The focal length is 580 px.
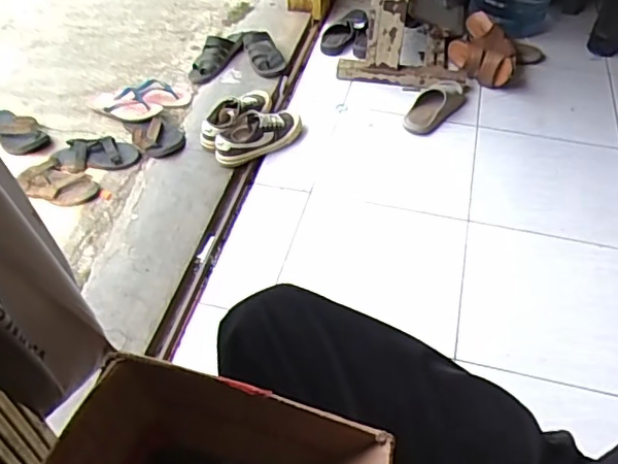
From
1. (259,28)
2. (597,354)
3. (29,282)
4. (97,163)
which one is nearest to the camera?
(29,282)

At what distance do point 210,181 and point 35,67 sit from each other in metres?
0.78

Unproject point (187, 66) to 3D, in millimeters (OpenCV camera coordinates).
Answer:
(-361, -493, 1727)

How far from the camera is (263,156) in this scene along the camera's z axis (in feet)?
4.86

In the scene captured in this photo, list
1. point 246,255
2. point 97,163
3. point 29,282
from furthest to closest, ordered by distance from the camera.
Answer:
point 97,163 → point 246,255 → point 29,282

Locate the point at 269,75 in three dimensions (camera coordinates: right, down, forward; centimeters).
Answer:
(-11.5, -45.2, 167.7)

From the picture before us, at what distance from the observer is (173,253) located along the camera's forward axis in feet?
4.23

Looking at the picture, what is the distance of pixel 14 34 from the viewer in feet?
6.07

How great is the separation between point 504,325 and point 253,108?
2.657 feet

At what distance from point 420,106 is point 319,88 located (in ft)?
0.95

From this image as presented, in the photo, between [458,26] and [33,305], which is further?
[458,26]

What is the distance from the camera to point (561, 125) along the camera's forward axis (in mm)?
1664

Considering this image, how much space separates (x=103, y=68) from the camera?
1.73 metres

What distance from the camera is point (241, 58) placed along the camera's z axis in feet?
5.55

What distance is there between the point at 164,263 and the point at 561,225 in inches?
36.95

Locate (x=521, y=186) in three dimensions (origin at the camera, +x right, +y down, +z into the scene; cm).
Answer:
(54.5, -11.7, 148.5)

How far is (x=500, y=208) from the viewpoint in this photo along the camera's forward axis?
141.4 centimetres

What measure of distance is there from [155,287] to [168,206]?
224 millimetres

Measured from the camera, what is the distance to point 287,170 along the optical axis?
1.45 meters

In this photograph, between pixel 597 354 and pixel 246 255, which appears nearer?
pixel 597 354

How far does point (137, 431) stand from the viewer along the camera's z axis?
0.35 meters

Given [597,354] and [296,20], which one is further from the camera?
[296,20]

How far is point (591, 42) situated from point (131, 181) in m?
1.56
